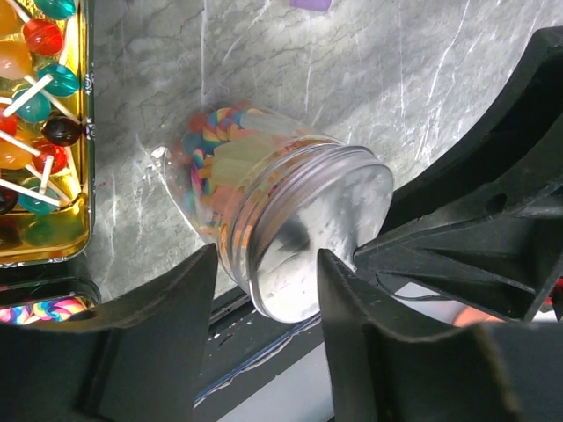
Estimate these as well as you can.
(1) what's the real distance point <245, 257> to point <15, 33>
Answer in millimeters. Reply in plain English.
Solution: 128 millimetres or so.
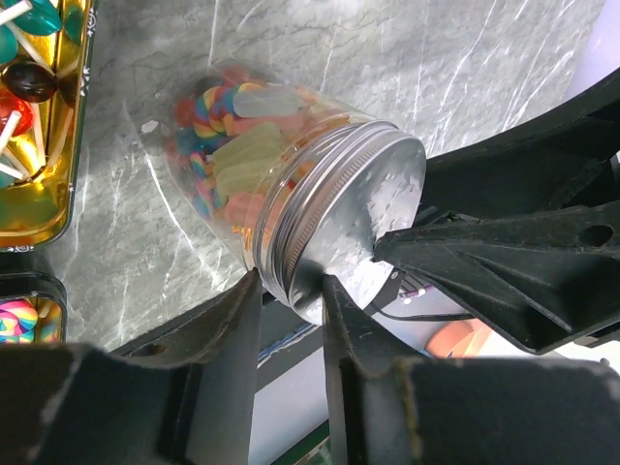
(2) what's the real distance point <147, 155> to point <287, 348>
Answer in millimeters. Reply in plain English.
Solution: 240 millimetres or so.
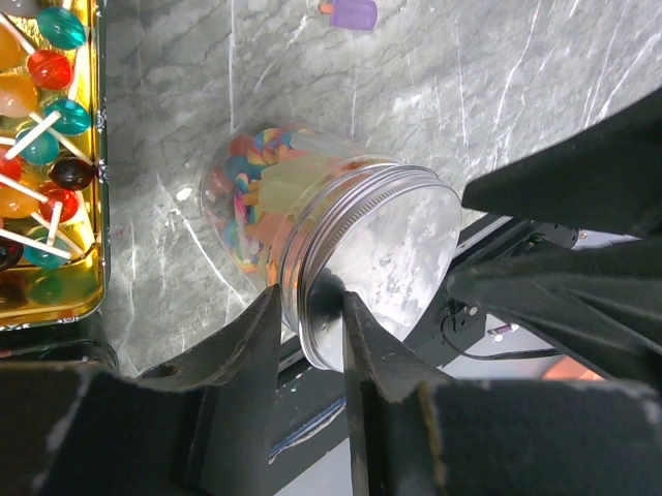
(3) what's the real distance point <342, 241> to point <624, 187>
Answer in millimeters. Reply in plain English.
Solution: 112 millimetres or so.
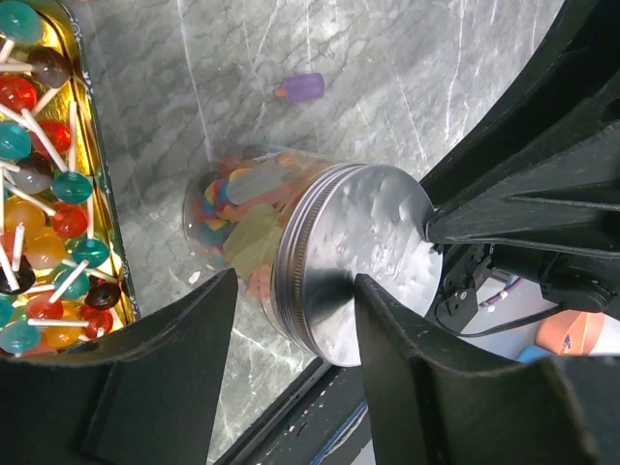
(4) what's the real distance point <250, 261> to point <412, 38>
Answer in millimeters. Reply in plain English.
Solution: 216 millimetres or so.
